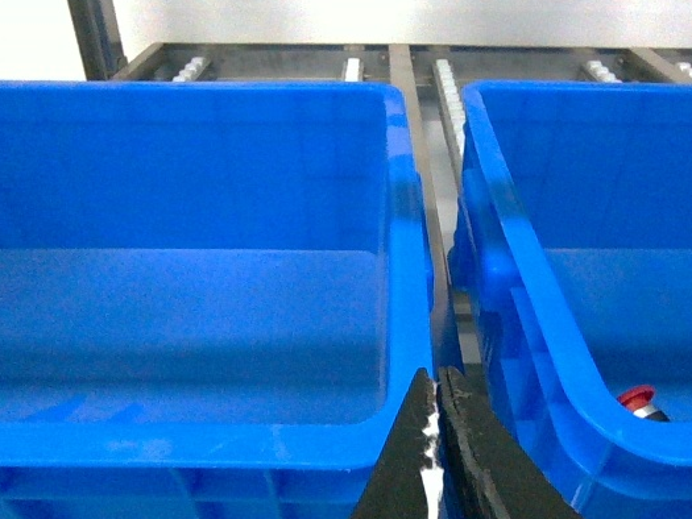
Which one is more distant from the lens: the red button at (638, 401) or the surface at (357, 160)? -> Farther: the surface at (357, 160)
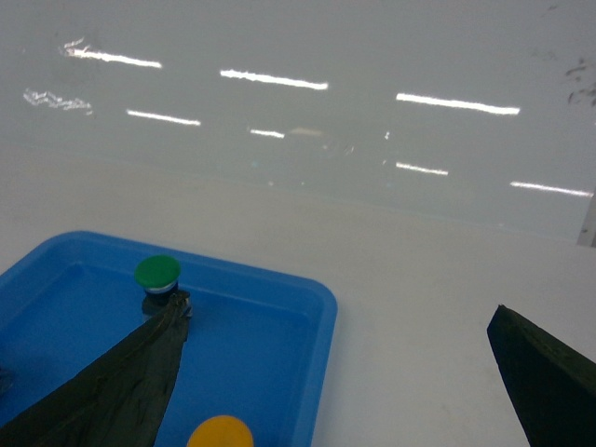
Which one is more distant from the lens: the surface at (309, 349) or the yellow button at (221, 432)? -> Farther: the surface at (309, 349)
